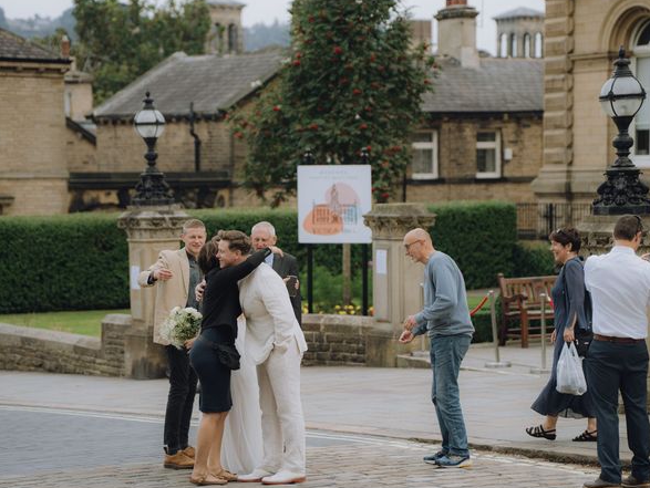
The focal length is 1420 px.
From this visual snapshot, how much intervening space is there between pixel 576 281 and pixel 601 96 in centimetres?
311

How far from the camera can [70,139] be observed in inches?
2147

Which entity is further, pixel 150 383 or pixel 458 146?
pixel 458 146

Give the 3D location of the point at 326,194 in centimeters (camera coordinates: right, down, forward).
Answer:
(2, -80, 2263)

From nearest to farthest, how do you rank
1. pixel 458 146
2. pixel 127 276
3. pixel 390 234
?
pixel 390 234, pixel 127 276, pixel 458 146

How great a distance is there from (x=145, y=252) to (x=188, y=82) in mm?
32229

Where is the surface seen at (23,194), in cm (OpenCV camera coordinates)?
(-872, -144, 4111)

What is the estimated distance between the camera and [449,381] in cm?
1163

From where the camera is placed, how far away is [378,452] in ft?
41.2

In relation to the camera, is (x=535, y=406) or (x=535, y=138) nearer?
(x=535, y=406)

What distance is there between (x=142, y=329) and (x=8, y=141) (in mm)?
20456

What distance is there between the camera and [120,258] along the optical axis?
3232 centimetres

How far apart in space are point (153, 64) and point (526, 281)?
178 ft

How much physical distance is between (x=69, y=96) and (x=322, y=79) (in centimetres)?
3509

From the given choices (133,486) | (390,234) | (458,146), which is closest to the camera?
(133,486)

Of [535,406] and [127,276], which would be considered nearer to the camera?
[535,406]

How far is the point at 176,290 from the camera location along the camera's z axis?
41.4ft

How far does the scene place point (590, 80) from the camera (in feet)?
107

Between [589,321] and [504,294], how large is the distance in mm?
9923

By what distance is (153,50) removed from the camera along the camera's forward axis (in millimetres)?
74943

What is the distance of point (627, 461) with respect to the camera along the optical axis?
11.5 metres

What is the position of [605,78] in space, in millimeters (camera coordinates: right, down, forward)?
(6372, -3778, 32195)

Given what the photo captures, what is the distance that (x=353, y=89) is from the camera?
3399 cm
